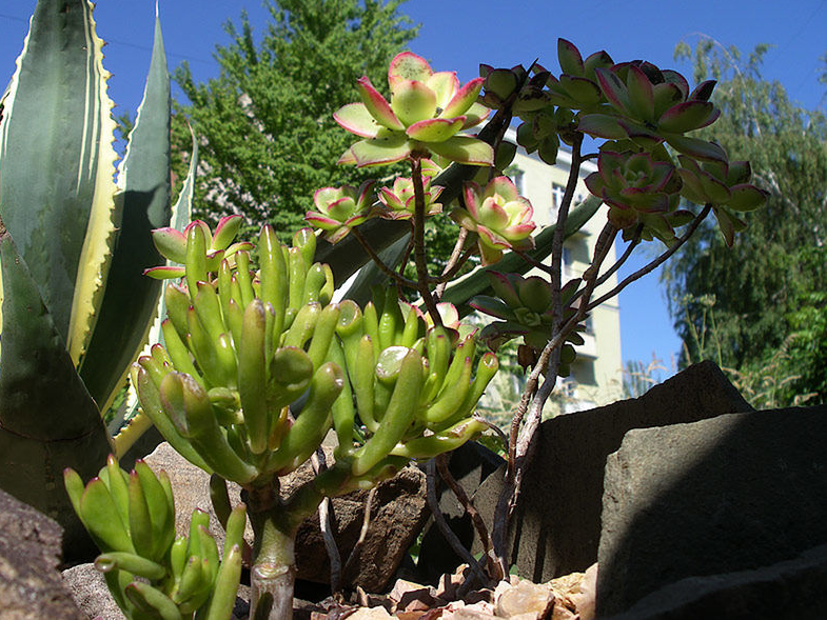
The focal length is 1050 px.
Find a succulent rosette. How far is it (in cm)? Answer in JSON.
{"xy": [415, 117], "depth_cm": 63.5}
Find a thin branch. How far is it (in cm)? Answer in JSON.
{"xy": [420, 240], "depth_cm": 66.7}
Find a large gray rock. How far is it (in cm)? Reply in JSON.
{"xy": [310, 545], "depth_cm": 79.5}
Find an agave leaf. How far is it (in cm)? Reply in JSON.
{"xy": [136, 237], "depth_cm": 102.3}
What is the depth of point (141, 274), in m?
1.000
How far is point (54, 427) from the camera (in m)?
0.716
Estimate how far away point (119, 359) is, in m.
0.992
